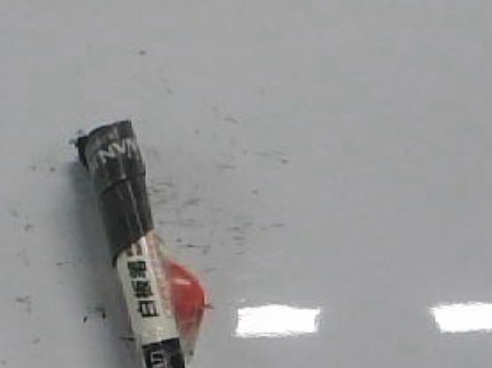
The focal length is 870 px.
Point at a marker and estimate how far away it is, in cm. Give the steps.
Location: (109, 150)
Edges: (123, 293), (168, 280)
Span in the image = √((168 − 123)² + (293 − 280)²) = 47 px
Actual span ≈ 1.6 cm
Depth = focal length × actual span / span in the image = 870 × 1.6 / 47 = 29.6 cm
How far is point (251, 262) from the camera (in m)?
0.327
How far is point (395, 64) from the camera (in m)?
0.331
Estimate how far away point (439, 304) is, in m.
0.324
